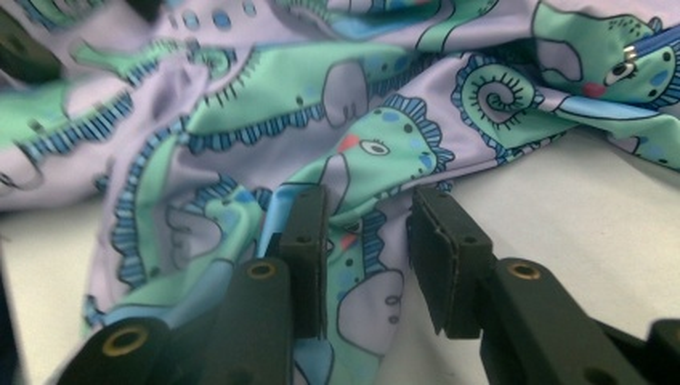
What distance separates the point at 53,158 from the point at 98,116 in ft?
0.093

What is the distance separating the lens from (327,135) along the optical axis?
10.2 centimetres

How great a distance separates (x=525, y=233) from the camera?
11.8cm

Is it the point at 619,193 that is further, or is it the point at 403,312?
the point at 619,193

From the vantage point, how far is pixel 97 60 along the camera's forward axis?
130 mm

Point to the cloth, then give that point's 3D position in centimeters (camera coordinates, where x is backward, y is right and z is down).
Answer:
(353, 151), at (-9.3, 0.4, -1.1)

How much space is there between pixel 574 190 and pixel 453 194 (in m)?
0.053

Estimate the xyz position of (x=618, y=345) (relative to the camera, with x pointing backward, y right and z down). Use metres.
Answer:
(-0.058, 0.047, 0.026)

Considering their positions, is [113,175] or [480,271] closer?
[480,271]

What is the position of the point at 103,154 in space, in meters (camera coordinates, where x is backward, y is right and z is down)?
(-0.094, -0.064, -0.010)

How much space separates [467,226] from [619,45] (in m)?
0.086

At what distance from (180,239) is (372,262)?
0.050 m

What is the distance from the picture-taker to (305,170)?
9.3cm

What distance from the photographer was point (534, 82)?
0.405 ft

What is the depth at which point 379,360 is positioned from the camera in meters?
0.082

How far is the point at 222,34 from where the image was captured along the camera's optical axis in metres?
0.149

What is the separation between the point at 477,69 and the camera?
121 millimetres
